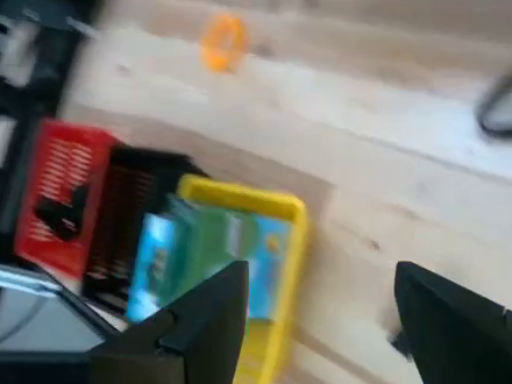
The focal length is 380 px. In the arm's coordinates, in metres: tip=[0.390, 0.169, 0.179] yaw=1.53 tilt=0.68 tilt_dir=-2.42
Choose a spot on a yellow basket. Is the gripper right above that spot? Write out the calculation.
Yellow basket: pixel (284, 210)
Where the gripper would land: (429, 261)
Offset right in the image ~ -0.090 m
Offset up in the image ~ 0.037 m
Image right, in the arm's axes = (cos(yaw), sin(yaw)) = (cos(1.53), sin(1.53)) = (0.041, 0.999)
Image up, in the arm's axes = (-sin(yaw), cos(yaw)) = (-0.999, 0.041)
Move = offset right * image right + offset up * image up = -0.090 * (0.041, 0.999) + 0.037 * (-0.999, 0.041) = (-0.041, -0.088) m
Target = tip + move = (0.390, 0.169) + (-0.041, -0.088) = (0.349, 0.081) m
Distance to move = sqrt((-0.041)**2 + (-0.088)**2) = 0.097 m
Lined up (within 0.02 m)? 0.097 >= 0.02, so no
